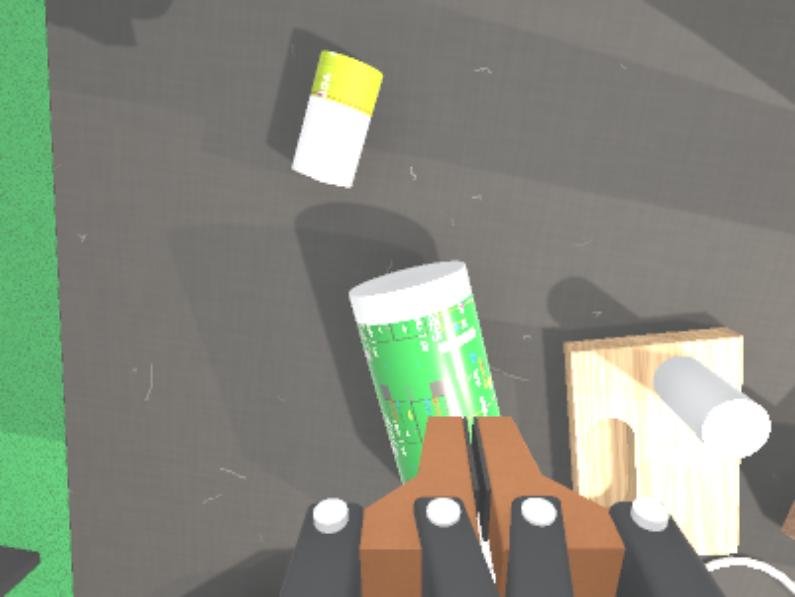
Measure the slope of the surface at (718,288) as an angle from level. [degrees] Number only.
0
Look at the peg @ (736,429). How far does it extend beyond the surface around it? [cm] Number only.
5.8
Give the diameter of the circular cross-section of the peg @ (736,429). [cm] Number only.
3.0
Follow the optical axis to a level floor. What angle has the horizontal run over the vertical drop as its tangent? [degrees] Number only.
15
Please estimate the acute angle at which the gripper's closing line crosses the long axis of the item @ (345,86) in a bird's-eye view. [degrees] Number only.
72
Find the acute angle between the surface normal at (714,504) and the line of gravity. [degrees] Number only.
0
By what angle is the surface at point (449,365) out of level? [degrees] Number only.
26
